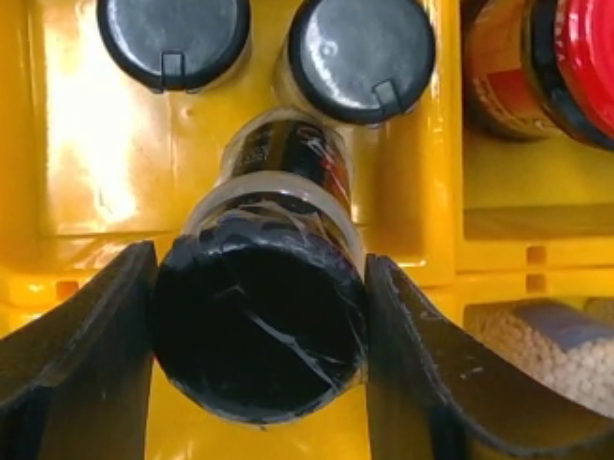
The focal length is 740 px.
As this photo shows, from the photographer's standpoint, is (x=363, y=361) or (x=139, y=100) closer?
(x=363, y=361)

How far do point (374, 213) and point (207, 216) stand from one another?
0.17m

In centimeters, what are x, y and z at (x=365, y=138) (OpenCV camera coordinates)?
(2.4, -3.9, 30.5)

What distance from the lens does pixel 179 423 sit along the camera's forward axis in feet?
1.05

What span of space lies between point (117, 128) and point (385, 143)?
11.0 centimetres

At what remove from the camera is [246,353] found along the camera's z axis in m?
0.13

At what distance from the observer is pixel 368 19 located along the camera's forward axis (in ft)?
0.64

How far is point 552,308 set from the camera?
0.909ft

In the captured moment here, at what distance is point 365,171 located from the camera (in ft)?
1.00

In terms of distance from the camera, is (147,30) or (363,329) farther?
(147,30)

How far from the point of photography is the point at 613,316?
12.20 inches

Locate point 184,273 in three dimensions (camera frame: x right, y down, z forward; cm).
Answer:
(-2.1, 0.7, 12.9)

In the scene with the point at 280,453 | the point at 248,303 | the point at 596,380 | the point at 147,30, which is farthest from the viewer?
the point at 280,453

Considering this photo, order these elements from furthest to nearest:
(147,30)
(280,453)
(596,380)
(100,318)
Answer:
(280,453) → (596,380) → (147,30) → (100,318)

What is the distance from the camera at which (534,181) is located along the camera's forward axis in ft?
1.04

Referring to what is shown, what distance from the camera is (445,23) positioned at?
0.23m

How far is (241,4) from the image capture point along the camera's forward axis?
195 millimetres

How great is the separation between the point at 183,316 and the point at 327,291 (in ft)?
0.09

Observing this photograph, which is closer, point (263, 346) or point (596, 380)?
point (263, 346)

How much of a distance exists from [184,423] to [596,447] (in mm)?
294

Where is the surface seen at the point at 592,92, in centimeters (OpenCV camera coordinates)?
(7.1, -3.4, 18.2)

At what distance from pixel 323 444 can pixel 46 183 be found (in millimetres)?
162

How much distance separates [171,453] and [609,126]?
0.23 meters
